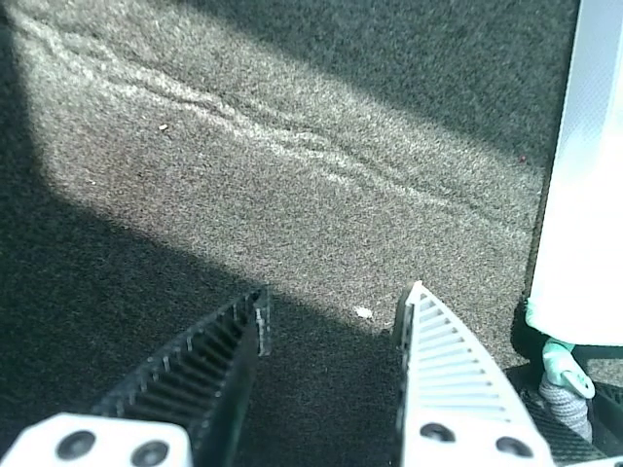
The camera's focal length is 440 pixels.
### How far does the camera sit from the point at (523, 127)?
roughly 165mm

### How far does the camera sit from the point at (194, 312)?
roughly 168mm

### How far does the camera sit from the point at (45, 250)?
roughly 158mm

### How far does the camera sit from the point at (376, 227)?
roughly 168mm

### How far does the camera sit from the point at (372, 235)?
roughly 169mm

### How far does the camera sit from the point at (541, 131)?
roughly 166mm

